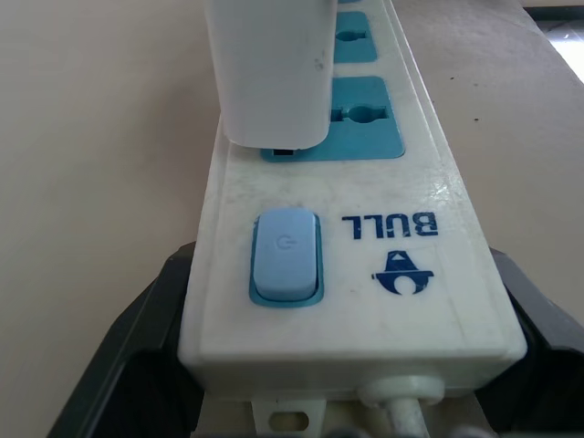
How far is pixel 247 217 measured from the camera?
0.240 feet

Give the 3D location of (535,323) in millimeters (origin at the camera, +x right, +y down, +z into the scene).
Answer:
(42, 18, 61)

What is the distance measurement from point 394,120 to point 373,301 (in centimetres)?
4.8

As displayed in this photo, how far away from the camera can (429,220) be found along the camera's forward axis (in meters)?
0.071

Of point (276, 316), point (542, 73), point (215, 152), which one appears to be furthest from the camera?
point (542, 73)

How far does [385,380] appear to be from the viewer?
0.063m

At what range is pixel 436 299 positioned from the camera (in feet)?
0.202

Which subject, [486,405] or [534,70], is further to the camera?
[534,70]

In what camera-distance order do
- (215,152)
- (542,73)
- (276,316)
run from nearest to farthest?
(276,316), (215,152), (542,73)

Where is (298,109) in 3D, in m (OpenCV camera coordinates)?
(0.001, -0.023, 0.074)

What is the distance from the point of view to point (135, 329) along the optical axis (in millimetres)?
64

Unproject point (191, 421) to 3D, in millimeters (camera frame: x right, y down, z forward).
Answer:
(-19, 39, 69)

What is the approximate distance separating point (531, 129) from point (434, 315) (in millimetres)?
121

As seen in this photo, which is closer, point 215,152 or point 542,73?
point 215,152

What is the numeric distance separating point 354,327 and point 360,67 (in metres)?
0.076

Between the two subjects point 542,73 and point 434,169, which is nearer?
point 434,169

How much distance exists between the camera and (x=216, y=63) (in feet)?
0.223

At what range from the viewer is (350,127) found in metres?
0.087

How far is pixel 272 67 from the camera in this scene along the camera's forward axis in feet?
0.217

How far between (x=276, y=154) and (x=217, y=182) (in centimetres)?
1.5

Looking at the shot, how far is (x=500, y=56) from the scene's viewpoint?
17.4 centimetres
